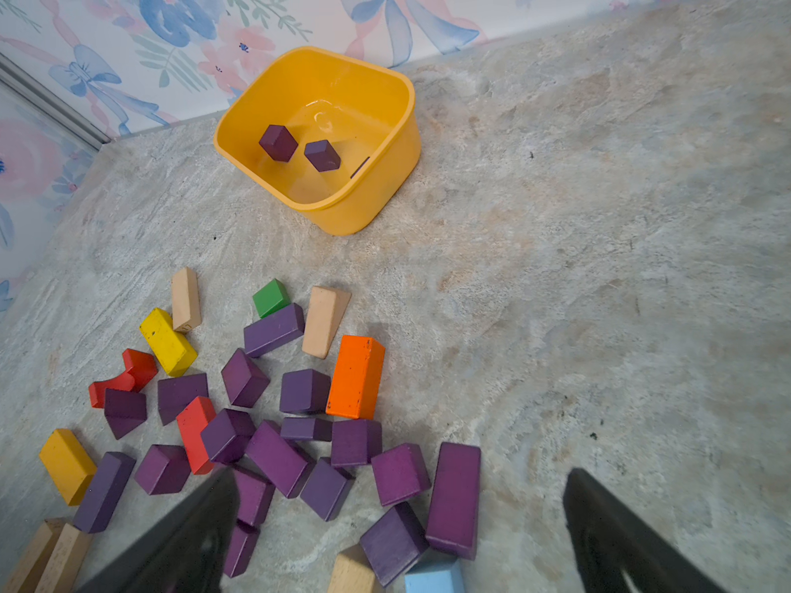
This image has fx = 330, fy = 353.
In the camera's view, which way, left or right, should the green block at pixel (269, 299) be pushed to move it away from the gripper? Left.
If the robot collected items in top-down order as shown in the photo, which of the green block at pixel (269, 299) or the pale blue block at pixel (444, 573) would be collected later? The pale blue block.
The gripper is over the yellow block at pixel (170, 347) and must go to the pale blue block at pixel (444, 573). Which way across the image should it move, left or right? Right.
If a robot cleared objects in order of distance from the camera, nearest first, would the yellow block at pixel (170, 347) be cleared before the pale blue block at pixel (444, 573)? No.
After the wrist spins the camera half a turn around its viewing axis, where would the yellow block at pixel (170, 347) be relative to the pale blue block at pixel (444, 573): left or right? Right.
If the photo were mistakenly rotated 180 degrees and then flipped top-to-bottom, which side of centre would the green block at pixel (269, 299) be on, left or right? Right.
